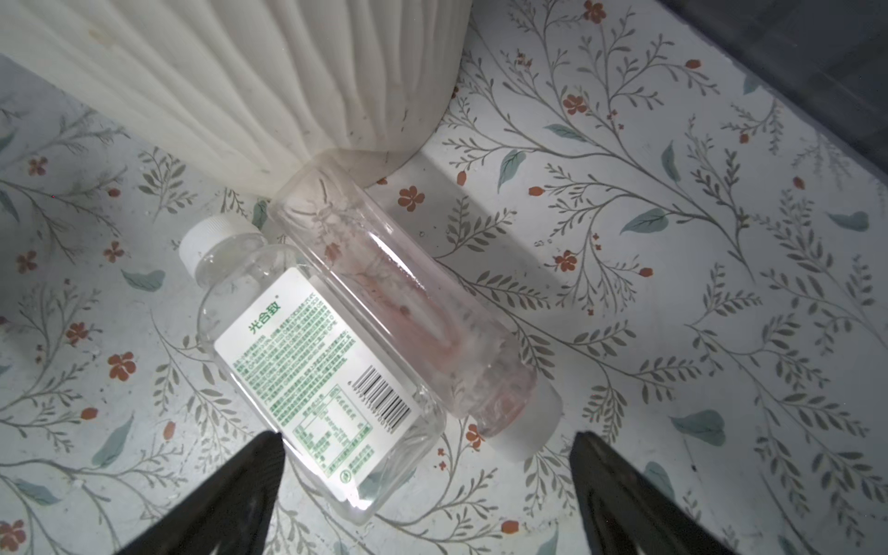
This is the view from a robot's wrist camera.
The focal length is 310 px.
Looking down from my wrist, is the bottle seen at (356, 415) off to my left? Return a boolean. True
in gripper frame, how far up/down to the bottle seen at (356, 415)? Down: 1.2 inches
